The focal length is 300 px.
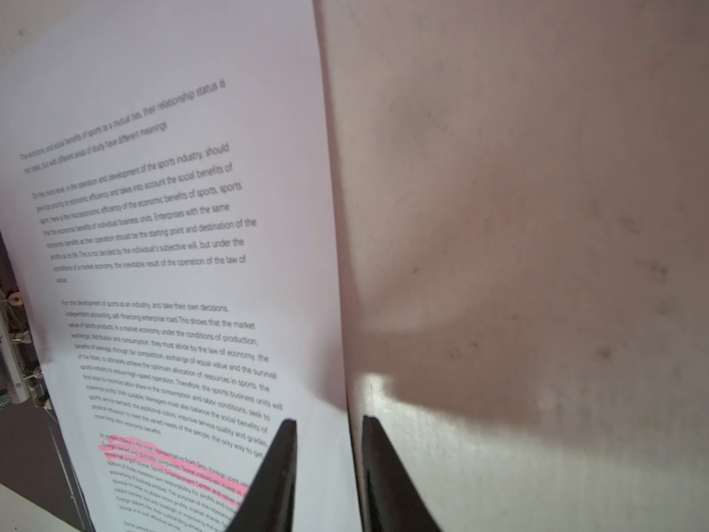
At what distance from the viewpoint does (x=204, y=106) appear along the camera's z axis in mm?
102

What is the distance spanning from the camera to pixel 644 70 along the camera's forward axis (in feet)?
0.23

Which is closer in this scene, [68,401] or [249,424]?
[249,424]

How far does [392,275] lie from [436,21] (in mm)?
65

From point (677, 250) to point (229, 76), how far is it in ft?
0.43

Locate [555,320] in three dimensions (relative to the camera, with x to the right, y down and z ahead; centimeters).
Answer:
(5.3, 1.4, 8.6)

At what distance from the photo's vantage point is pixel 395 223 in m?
0.09

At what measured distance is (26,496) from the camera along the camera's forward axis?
10.65 inches

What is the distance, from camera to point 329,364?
11.2 cm

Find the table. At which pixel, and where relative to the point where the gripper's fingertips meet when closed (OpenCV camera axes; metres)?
[561, 184], offset (0.060, -0.068, -0.017)

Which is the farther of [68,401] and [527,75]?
[68,401]

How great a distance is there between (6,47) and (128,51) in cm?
9.0

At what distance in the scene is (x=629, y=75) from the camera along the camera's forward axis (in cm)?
6.9

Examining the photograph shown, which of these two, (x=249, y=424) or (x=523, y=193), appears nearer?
(x=523, y=193)

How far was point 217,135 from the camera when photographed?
0.10 metres

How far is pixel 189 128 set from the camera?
0.349ft

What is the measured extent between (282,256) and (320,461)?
0.08 m

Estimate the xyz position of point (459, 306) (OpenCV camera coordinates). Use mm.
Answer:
(31, 11, 93)
